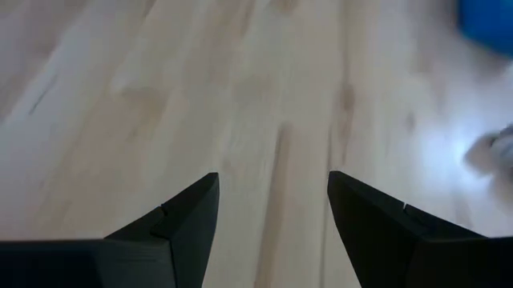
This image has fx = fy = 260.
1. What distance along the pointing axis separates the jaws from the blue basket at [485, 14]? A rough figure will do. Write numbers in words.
twenty-five centimetres
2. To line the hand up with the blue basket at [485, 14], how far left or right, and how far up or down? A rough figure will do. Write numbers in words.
twenty-seven centimetres right, nine centimetres up
